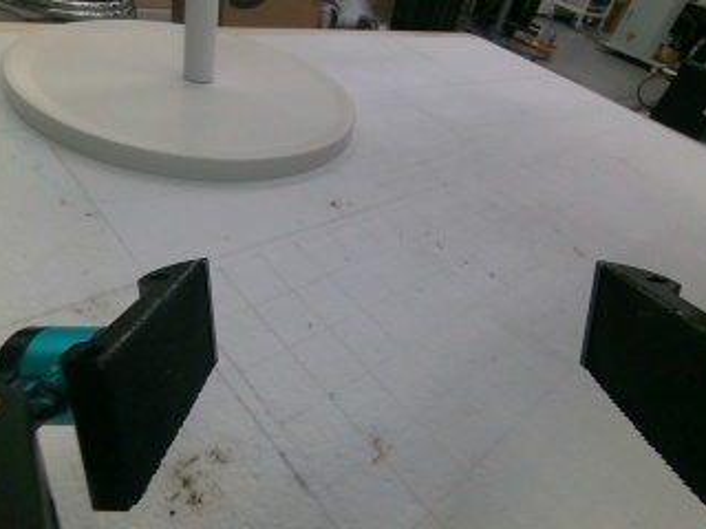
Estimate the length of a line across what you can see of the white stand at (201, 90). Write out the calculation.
Real size ≈ 20.5 cm
Edges: (7, 90), (343, 90)
Apparent size = 343 − 7 = 336 px
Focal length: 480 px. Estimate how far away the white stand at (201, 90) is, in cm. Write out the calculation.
Depth = focal length × real size ÷ apparent size = 480 × 20.5 ÷ 336 = 29.3 cm
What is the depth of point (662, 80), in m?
3.424
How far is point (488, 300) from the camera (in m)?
0.226
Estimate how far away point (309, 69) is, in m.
0.372
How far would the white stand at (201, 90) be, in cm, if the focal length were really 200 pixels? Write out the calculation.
Depth = focal length × real size ÷ apparent size = 200 × 20.5 ÷ 336 = 12.2 cm
